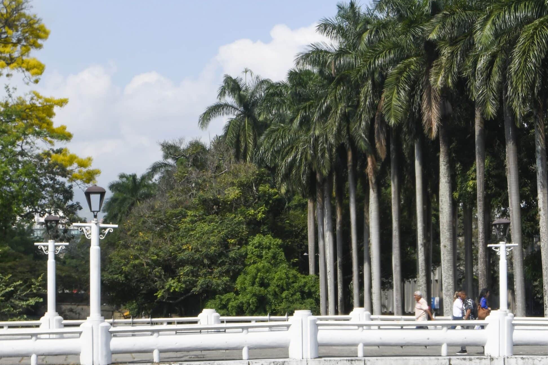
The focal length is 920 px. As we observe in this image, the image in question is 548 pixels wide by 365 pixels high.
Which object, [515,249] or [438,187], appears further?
[438,187]

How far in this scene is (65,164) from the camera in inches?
1862

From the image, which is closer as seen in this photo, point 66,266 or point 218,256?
point 218,256

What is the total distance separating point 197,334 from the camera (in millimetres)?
17017

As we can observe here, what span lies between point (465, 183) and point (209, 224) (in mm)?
17047

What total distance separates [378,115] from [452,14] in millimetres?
7828

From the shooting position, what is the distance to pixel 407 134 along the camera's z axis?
4426 centimetres

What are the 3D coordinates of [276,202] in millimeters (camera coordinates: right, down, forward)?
(211, 1371, 64105)

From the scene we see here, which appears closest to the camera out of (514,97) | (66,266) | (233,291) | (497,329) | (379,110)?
(497,329)

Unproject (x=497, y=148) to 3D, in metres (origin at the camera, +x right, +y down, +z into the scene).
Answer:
(10.85, -1.63, 44.63)

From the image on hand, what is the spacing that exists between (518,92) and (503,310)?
14.7 metres

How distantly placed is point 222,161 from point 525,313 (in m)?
29.0

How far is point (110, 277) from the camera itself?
57211 mm

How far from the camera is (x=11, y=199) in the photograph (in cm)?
4152

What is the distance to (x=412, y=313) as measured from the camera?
71311 mm

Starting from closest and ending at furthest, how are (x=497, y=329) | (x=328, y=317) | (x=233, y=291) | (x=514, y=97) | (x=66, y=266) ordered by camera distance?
(x=497, y=329), (x=328, y=317), (x=514, y=97), (x=233, y=291), (x=66, y=266)

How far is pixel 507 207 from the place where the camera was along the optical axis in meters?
43.9

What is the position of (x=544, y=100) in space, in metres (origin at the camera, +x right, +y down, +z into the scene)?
(10.21, -3.09, 34.74)

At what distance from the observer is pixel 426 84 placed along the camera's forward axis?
131 ft

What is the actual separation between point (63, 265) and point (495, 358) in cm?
6165

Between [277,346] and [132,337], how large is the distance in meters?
2.70

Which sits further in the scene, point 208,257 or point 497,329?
point 208,257

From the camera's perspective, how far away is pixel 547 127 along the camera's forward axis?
3808cm
